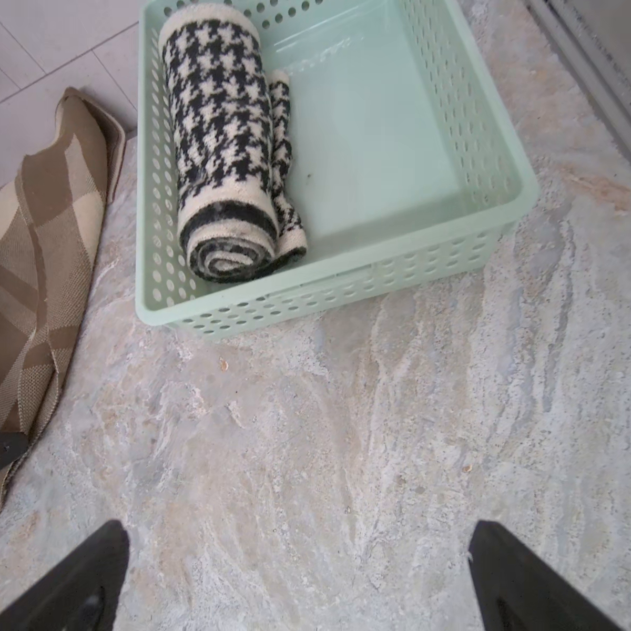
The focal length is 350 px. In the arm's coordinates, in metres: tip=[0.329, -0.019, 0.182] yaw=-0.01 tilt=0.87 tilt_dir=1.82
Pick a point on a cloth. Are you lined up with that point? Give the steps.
Cloth: pixel (242, 235)
Where the gripper would land, going straight down: (376, 493)
Error right in the image ≈ -0.080 m
Error up in the image ≈ 0.166 m
Image right, in the arm's axes = (cos(yaw), sin(yaw)) = (cos(-0.01), sin(-0.01)) = (1.000, -0.010)
Image up, in the arm's axes = (-sin(yaw), cos(yaw)) = (0.010, 1.000)
Move = error right · image right + error up · image up = -0.080 · (1.000, -0.010) + 0.166 · (0.010, 1.000) = (-0.078, 0.167) m
Goal = tip + move = (0.329, -0.019) + (-0.078, 0.167) = (0.251, 0.148) m
Length of the move = √((-0.078)² + 0.167²) = 0.184 m
Lined up (within 0.02 m)? 0.184 ≥ 0.02, so no
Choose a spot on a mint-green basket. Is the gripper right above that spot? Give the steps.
Mint-green basket: pixel (410, 182)
Where the gripper would land, going straight down: (376, 493)
Error right in the image ≈ 0.047 m
Error up in the image ≈ 0.232 m
Image right, in the arm's axes = (cos(yaw), sin(yaw)) = (cos(-0.01), sin(-0.01)) = (1.000, -0.010)
Image up, in the arm's axes = (-sin(yaw), cos(yaw)) = (0.010, 1.000)
Move = error right · image right + error up · image up = 0.047 · (1.000, -0.010) + 0.232 · (0.010, 1.000) = (0.049, 0.232) m
Goal = tip + move = (0.329, -0.019) + (0.049, 0.232) = (0.378, 0.213) m
Length of the move = √(0.049² + 0.232²) = 0.237 m
Lined up (within 0.02 m)? 0.237 ≥ 0.02, so no
